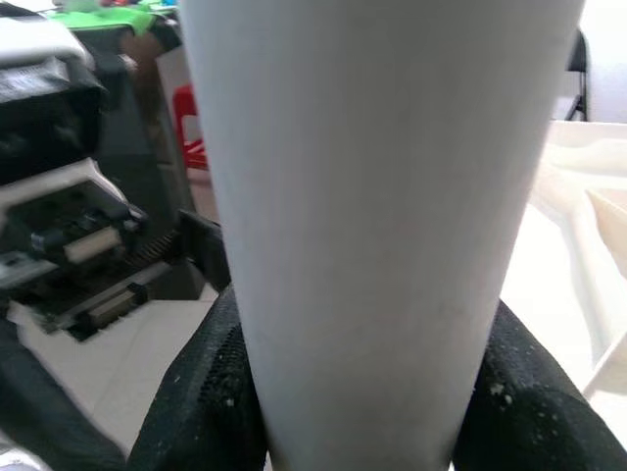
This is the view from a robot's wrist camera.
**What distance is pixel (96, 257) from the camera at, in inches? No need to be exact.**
Close to 6 inches.

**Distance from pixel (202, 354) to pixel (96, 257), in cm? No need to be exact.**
My estimate is 12 centimetres.

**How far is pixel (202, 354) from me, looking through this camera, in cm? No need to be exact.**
That's 6 centimetres.

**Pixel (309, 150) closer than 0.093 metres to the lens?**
Yep.

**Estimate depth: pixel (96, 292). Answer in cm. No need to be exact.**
I'd say 16 centimetres.

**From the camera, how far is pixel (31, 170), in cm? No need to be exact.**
It's about 15 centimetres away.

